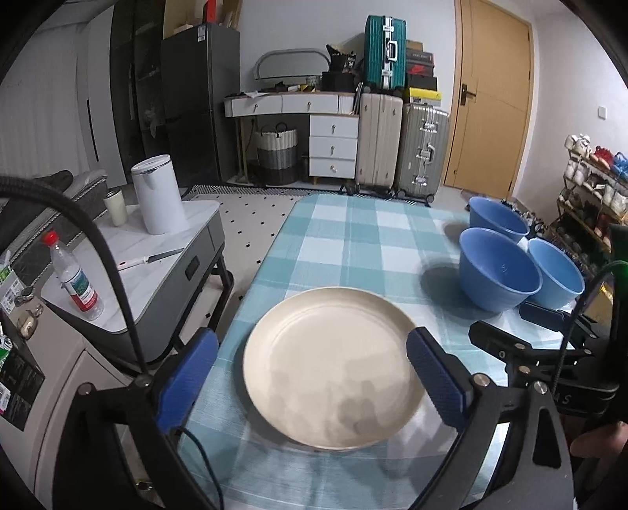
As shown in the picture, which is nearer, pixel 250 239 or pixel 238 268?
pixel 238 268

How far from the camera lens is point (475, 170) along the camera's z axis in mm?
1850

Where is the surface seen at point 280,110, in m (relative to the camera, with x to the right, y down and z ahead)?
(-0.227, -1.055, 1.450)

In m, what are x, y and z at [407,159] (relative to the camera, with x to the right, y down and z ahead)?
(0.677, -0.717, 1.511)

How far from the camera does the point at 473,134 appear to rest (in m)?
1.643

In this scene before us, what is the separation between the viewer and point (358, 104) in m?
1.379

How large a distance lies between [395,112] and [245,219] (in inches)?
47.83

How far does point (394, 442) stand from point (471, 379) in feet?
0.626

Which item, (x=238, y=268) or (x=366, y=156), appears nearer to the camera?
(x=238, y=268)

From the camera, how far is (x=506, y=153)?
163.7 cm

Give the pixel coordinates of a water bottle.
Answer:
[75,283]

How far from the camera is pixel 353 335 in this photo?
0.278 meters

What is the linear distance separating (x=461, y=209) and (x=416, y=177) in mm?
477

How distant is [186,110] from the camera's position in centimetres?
144.5

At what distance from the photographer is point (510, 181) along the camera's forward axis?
1.797m

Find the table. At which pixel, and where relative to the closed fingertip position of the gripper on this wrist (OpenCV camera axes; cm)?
(353,235), offset (8.3, -8.4, 34.6)

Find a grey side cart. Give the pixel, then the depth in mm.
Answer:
(157, 251), 567 mm

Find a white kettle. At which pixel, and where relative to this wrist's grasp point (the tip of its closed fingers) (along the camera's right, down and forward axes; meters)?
[157, 196], offset (-0.445, -0.218, 0.443)

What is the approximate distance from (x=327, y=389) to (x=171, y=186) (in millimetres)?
671

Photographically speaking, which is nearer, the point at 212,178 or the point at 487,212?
the point at 487,212

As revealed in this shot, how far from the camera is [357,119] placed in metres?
1.429
